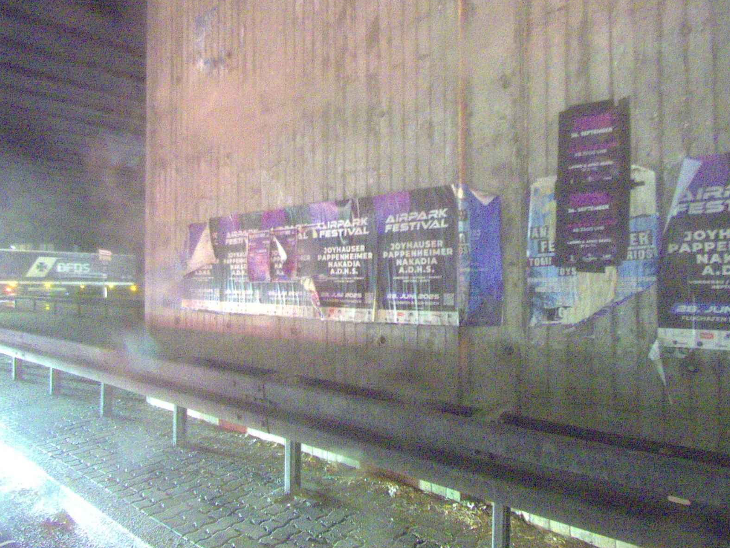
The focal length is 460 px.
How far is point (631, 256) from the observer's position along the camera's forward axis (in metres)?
2.29

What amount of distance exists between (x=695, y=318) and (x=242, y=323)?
3.09 m

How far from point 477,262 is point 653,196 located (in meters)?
0.91

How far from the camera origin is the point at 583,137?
2.42m

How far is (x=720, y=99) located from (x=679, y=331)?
998 mm

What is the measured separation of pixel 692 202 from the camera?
84.8 inches

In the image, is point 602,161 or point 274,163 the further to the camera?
point 274,163

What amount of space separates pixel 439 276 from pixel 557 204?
2.47 feet

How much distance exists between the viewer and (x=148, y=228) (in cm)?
489

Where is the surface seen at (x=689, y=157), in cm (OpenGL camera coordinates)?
(145, 51, -218)

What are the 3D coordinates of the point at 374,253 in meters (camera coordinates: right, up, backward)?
(0.06, 0.14, -3.17)

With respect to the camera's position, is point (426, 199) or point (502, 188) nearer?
point (502, 188)

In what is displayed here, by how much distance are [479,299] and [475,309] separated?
0.20 feet

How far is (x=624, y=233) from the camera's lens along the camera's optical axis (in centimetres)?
231

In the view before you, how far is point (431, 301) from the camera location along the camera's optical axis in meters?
2.89

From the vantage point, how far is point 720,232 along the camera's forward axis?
212 centimetres

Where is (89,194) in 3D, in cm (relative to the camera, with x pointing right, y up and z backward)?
(-1131, 316, -1829)

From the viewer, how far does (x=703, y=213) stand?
2129 millimetres

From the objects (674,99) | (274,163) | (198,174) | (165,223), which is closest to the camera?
(674,99)

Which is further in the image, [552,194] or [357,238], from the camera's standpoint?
[357,238]

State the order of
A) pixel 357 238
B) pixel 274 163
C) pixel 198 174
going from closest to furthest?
pixel 357 238, pixel 274 163, pixel 198 174

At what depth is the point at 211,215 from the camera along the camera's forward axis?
13.9 ft

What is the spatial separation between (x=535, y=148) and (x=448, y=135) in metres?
0.53
